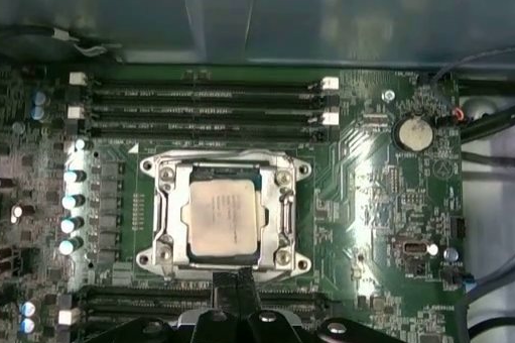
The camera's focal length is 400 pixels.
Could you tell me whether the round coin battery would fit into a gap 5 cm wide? yes
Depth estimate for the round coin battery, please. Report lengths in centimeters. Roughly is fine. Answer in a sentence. I'd say 24 cm.
